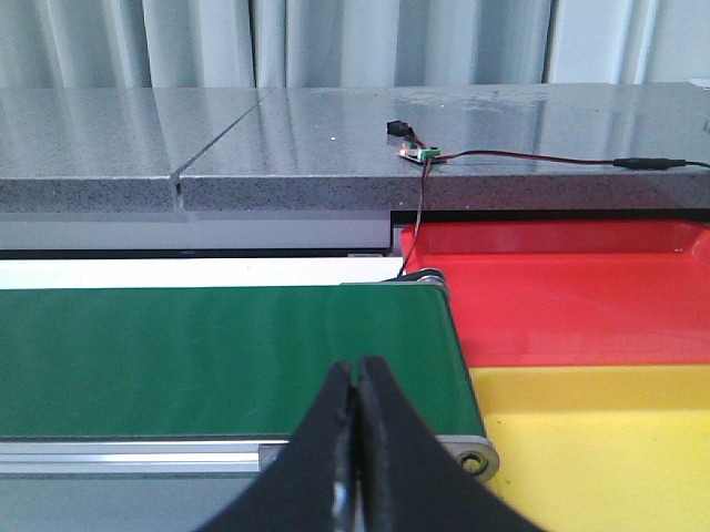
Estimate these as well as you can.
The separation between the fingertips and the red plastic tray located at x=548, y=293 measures 17.5 inches.
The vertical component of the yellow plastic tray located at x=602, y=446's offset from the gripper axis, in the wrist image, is 6.4 inches down.
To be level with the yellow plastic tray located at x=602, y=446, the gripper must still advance 7.2 inches.
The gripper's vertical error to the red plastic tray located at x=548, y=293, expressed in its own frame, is 5.8 inches down.
